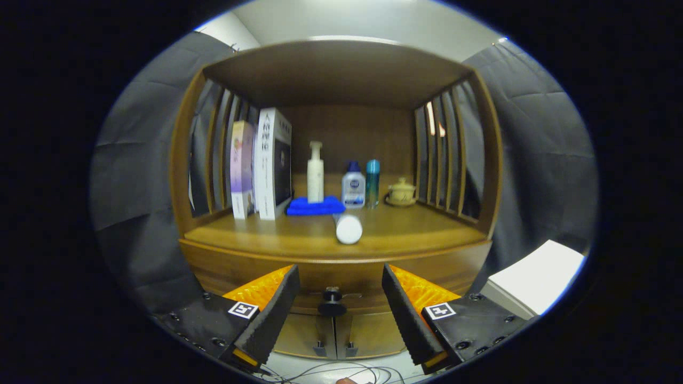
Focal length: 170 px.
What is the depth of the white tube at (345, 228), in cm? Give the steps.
Real span: about 3.4 cm
Endpoints: (335, 230), (361, 225)
Span in pixels = sqrt((361 - 335)^2 + (230 - 225)^2) = 26 px
Distance = focal length * real span / span in pixels = 170 * 3.4 / 26 = 22.2 cm
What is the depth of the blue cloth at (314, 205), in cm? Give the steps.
Real span: about 12.5 cm
Endpoints: (288, 207), (342, 204)
Span in pixels = sqrt((342 - 288)^2 + (207 - 204)^2) = 54 px
Distance = focal length * real span / span in pixels = 170 * 12.5 / 54 = 39.4 cm
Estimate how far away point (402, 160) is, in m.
0.50
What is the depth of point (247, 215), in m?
0.33
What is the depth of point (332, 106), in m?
0.45
